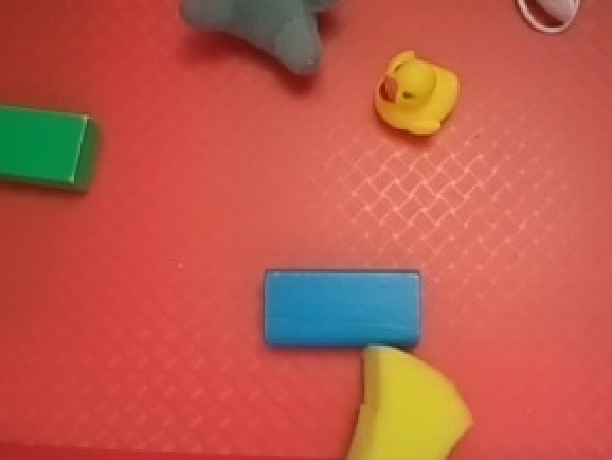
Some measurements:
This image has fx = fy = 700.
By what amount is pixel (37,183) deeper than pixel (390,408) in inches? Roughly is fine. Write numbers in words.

Two inches

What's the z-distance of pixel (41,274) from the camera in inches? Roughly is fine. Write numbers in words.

Twelve inches

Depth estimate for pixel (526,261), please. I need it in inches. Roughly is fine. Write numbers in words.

Eleven inches

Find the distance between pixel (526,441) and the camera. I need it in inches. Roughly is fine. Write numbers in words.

Eleven inches

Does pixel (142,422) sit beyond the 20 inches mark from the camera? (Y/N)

N

